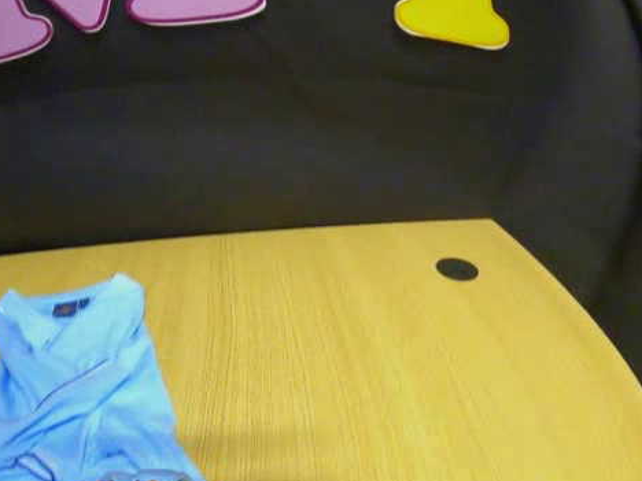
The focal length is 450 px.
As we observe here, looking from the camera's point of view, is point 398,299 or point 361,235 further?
point 361,235

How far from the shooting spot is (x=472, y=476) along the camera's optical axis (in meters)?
0.260

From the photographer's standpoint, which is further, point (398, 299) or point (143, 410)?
point (398, 299)

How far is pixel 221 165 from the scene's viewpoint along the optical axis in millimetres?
547

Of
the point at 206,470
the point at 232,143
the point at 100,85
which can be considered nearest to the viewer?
the point at 206,470

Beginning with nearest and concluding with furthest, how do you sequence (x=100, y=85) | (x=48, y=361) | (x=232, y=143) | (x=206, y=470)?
(x=206, y=470), (x=48, y=361), (x=100, y=85), (x=232, y=143)

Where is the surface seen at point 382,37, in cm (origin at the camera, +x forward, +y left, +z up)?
(49.0, -10.2, 27.2)

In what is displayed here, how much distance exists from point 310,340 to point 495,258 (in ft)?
0.998

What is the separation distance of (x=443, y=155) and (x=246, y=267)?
13.09 inches

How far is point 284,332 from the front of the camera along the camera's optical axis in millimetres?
406

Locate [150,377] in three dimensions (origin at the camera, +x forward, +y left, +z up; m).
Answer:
(0.324, 0.135, -0.129)

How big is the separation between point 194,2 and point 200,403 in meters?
0.459

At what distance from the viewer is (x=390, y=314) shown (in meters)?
0.437

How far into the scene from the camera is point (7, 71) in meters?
0.389

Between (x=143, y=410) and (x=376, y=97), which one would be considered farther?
(x=376, y=97)

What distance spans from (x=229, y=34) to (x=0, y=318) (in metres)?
0.441

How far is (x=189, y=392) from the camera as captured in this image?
32.2cm

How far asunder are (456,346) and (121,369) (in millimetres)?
303

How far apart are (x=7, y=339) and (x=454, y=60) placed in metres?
0.644

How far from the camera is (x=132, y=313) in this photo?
1.337 ft

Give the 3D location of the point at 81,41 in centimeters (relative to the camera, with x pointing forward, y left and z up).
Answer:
(40.2, 23.6, 26.9)

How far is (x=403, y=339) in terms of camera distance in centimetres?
40.1

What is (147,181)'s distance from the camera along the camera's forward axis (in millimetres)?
533
